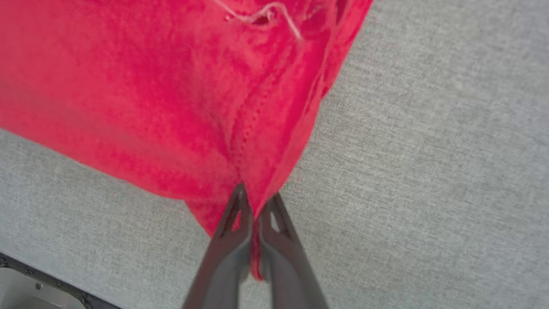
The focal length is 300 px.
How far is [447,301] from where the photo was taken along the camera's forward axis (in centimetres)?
14.3

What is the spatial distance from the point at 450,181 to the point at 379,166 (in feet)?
0.100

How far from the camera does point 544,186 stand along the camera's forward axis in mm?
136

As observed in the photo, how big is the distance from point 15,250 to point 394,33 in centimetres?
22.0

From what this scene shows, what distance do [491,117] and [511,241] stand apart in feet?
0.180

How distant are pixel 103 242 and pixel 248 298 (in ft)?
0.264

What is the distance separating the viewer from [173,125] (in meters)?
0.125

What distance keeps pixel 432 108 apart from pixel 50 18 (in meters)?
0.169

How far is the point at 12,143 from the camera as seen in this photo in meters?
0.143

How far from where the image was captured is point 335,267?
0.469 feet

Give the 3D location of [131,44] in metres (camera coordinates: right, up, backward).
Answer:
(-0.061, 0.047, -0.125)

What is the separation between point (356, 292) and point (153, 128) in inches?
4.68

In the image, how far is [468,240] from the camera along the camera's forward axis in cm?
14.0

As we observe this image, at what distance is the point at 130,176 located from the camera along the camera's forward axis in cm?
13.9

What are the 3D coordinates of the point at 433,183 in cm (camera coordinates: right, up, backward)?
(6.8, -1.3, -13.7)

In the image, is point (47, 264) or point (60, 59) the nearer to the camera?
point (60, 59)

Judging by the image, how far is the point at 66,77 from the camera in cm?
12.6

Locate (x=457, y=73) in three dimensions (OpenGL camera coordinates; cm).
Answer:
(7.5, 3.3, -13.3)

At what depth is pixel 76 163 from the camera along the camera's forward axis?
143mm
